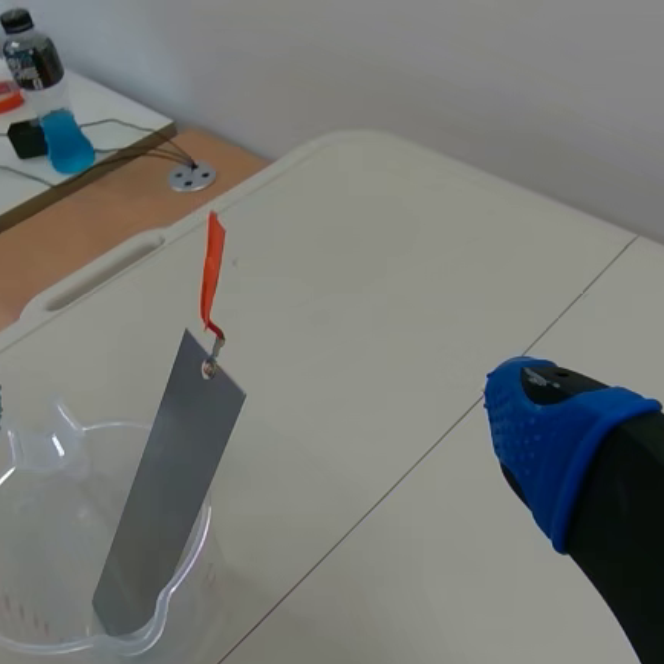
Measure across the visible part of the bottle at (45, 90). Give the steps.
Physical size ≈ 5.9 cm
Opposite edges: (27, 98), (65, 82)
Size in pixels = √((65 − 27)² + (98 − 82)²) = 41 px
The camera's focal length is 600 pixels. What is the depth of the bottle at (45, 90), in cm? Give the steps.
Distance = focal length × physical size / size in pixels = 600 × 5.9 / 41 = 86.3 cm
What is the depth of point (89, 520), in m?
0.275
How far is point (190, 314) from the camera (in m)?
0.406
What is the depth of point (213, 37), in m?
0.821
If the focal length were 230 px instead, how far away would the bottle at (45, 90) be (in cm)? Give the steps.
Distance = focal length × physical size / size in pixels = 230 × 5.9 / 41 = 33.1 cm
